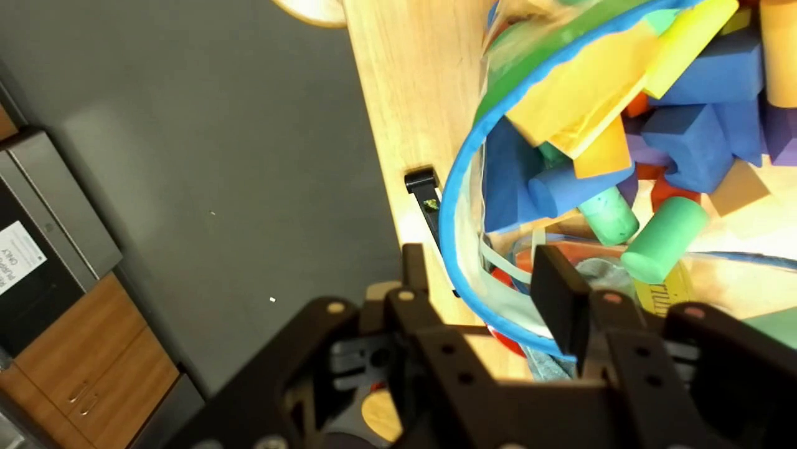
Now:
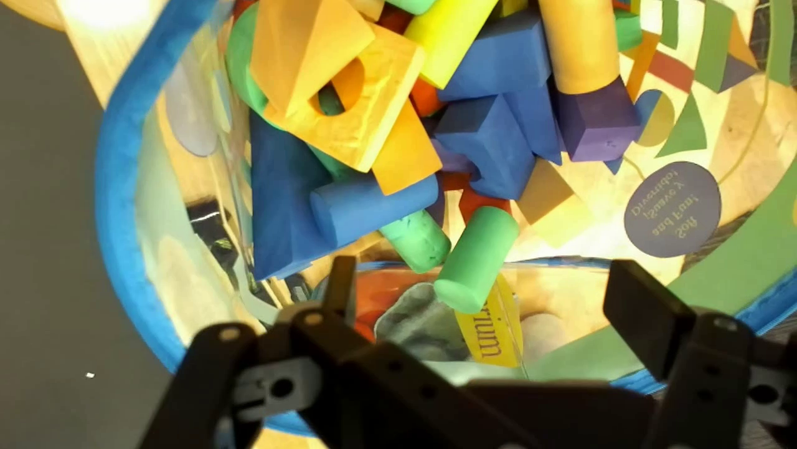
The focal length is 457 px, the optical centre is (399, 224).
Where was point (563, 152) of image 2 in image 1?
[764, 156]
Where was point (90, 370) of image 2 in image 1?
[274, 296]
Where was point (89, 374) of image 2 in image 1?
[272, 298]
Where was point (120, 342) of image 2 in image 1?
[301, 275]
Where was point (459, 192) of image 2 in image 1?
[652, 182]
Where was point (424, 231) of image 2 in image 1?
[618, 211]
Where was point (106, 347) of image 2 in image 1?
[290, 277]
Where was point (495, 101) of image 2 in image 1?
[703, 109]
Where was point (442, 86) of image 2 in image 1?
[659, 96]
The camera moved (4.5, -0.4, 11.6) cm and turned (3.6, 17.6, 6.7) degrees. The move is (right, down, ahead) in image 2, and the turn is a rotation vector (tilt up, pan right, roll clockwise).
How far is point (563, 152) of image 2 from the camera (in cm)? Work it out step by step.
In image 1: (764, 156)
Lens distortion: small
Without the rotation = (764, 156) rotated by (-3.6, -17.6, -6.7) degrees = (566, 166)
Disparity in y = 166 - 152 = 14 px
Pixels from centre = 166 - 224 = -58 px
Depth = (focal length × move down - pixels from centre × move ahead) / disparity = (457 × (-0.4) - (-58) × 11.6) / 14 = (-182.8 - (-672.8)) / 14 = 490 / 14 = 35.0 cm
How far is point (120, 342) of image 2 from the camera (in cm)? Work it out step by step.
In image 1: (301, 275)
Lens distortion: small
Without the rotation = (301, 275) rotated by (-3.6, -17.6, -6.7) degrees = (146, 334)
Disparity in x = 146 - 120 = 26 px
Pixels from centre = 146 - 399 = -253 px
Depth = (focal length × move right - pixels from centre × move ahead) / disparity = (457 × 4.5 - (-253) × 11.6) / 26 = (2056.5 - (-2934.8)) / 26 = 4991.3 / 26 = 192.0 cm
